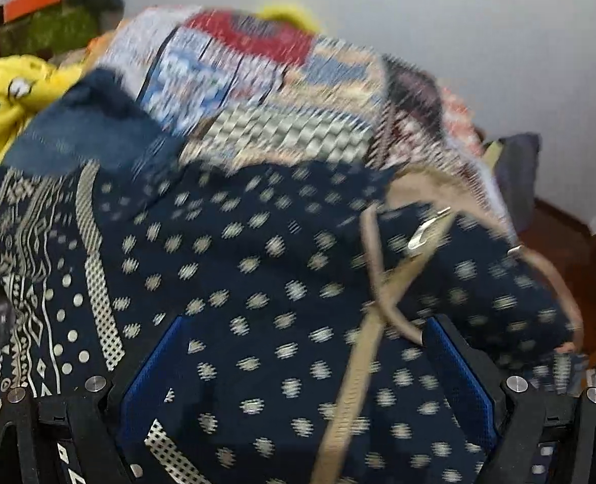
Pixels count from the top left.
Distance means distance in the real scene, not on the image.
Straight-line distance, point (201, 213) to point (413, 305): 164mm.
Straight-line distance, point (235, 37) to point (56, 293): 512mm.
Straight-line distance, point (487, 229) to point (461, 248): 31mm.
The distance from the camera to point (461, 248) comes out to 191mm.
The estimated depth of point (235, 37) from the camera is 477mm.
The depth of point (201, 213) is 221mm.
Measured from the camera, the farther of point (487, 229) and point (70, 106) is point (70, 106).
